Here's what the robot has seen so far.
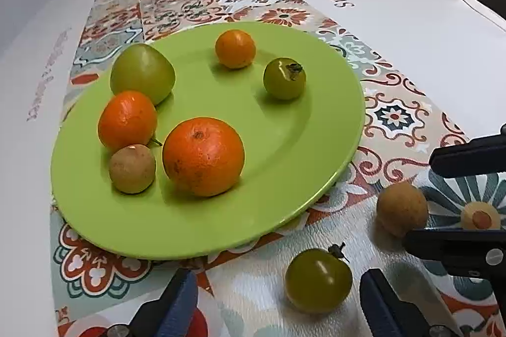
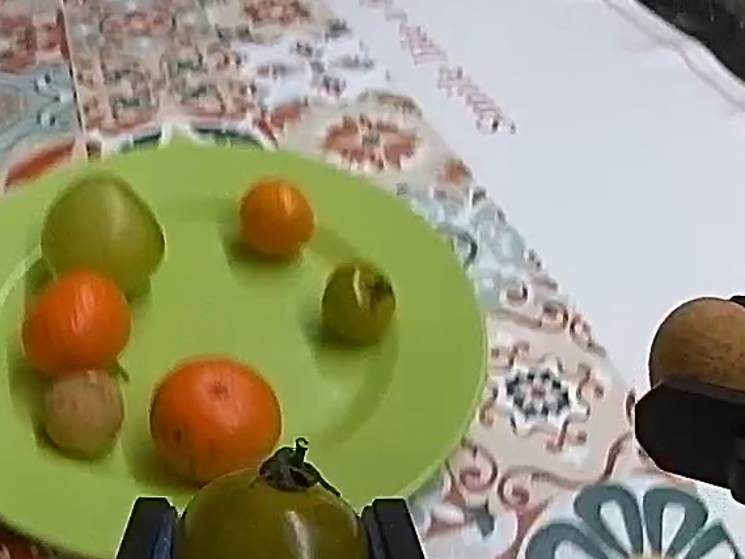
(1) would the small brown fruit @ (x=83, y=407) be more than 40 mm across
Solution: No
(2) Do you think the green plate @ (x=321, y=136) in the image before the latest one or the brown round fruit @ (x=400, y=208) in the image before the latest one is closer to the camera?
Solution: The brown round fruit
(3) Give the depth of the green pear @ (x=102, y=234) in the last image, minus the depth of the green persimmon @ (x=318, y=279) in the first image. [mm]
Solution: 178 mm
